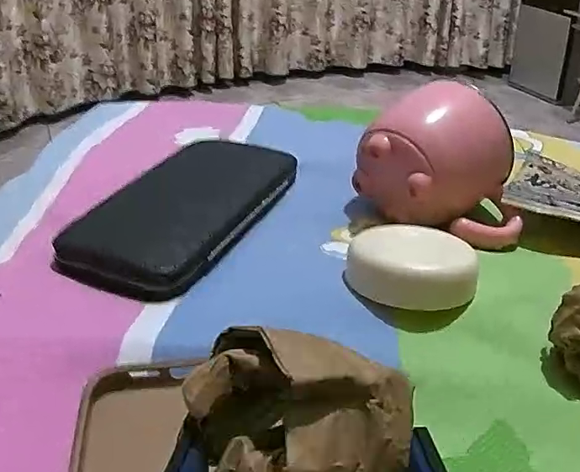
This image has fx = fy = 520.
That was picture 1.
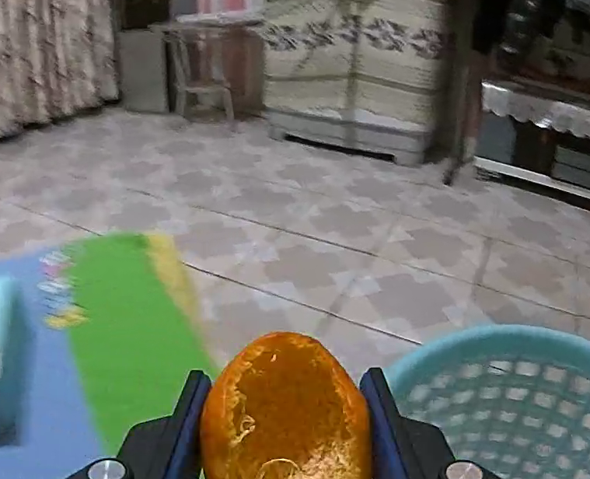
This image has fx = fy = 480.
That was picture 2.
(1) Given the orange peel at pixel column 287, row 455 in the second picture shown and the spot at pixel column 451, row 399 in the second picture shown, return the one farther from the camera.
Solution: spot at pixel column 451, row 399 in the second picture shown
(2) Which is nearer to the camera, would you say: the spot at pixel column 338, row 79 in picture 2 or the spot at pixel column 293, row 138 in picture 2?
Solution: spot at pixel column 338, row 79 in picture 2
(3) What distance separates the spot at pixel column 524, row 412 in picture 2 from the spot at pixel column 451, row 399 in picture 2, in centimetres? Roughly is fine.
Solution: 7
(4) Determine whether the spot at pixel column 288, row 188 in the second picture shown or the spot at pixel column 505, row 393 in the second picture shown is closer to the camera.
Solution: spot at pixel column 505, row 393 in the second picture shown
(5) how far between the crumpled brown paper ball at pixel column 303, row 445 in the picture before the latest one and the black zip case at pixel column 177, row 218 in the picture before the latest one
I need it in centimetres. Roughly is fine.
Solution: 19
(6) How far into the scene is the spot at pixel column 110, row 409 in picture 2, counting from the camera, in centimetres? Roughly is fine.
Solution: 26
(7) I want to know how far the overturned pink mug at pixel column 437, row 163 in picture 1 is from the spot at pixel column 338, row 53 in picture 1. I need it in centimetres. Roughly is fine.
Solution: 243
